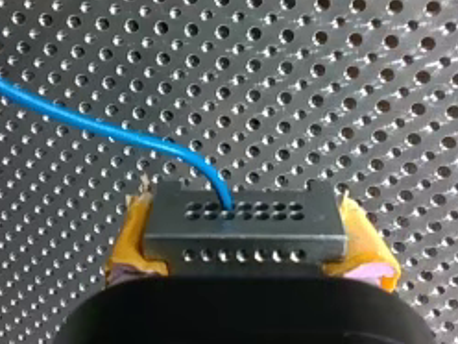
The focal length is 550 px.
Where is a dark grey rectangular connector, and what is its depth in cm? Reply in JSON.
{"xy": [279, 235], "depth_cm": 11.0}
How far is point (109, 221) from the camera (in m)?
0.426
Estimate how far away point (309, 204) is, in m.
0.119
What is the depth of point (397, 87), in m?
0.331
